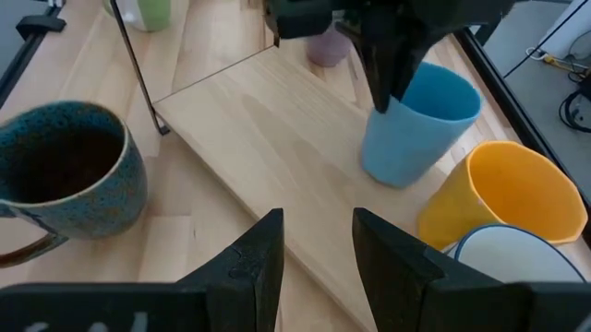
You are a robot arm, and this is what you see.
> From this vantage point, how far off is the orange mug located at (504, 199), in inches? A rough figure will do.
11 in
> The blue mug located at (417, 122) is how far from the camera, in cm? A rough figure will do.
24 cm
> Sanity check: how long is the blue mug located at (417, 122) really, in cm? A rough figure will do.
13 cm
